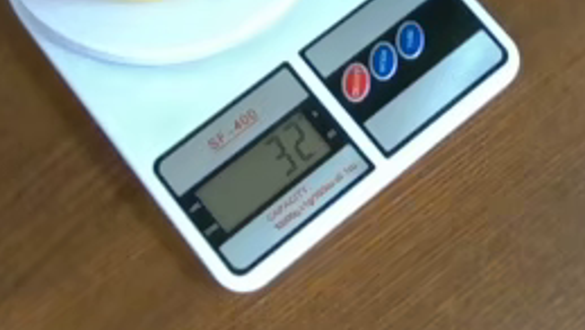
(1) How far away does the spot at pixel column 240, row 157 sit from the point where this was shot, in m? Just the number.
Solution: 0.288
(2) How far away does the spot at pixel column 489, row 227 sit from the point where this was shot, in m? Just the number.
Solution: 0.294
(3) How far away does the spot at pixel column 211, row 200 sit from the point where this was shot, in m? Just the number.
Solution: 0.285
